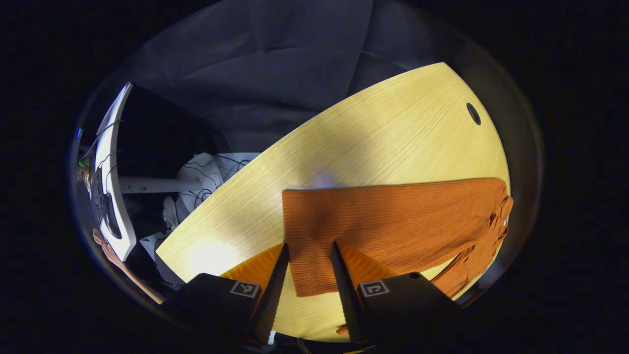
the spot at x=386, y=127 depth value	13.8cm.
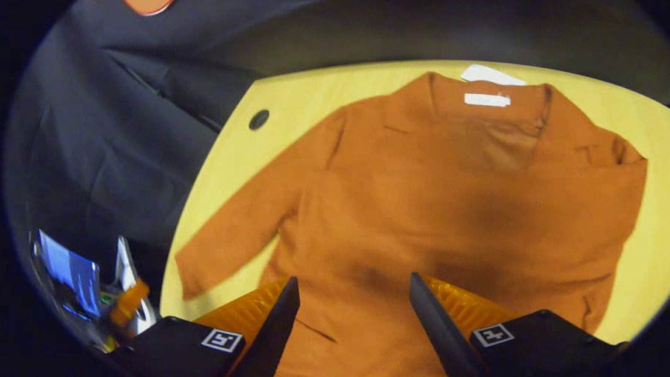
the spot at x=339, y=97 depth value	37.2cm.
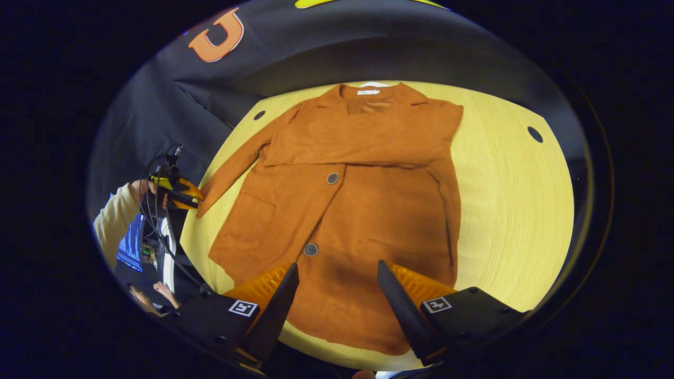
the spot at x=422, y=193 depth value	21.9cm.
